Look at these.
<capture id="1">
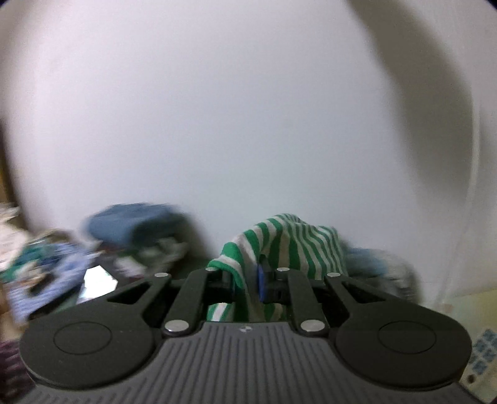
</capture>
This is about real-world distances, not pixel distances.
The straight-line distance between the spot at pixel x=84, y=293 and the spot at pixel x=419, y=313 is 77.1 cm.
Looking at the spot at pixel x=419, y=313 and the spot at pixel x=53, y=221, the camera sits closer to the spot at pixel x=419, y=313.
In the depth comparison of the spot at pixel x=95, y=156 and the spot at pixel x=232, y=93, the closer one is the spot at pixel x=232, y=93.
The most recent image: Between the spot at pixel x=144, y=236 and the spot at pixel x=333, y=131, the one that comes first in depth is the spot at pixel x=333, y=131.
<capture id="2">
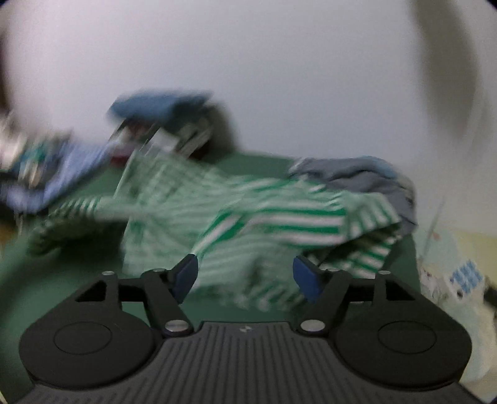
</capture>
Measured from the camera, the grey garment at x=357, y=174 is 43.1 cm away.
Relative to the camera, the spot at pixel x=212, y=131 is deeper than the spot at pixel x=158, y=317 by 58.1 cm.
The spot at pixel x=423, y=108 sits 39.5 cm from the camera.
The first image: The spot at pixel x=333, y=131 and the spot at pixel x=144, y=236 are 47.2 cm apart.
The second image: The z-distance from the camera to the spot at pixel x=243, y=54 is 48.6 cm.
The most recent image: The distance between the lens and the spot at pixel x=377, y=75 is 40.5 cm.
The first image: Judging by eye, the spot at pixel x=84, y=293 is 53.5 cm from the camera.
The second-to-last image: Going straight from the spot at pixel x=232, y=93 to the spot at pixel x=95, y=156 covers 55.6 cm.
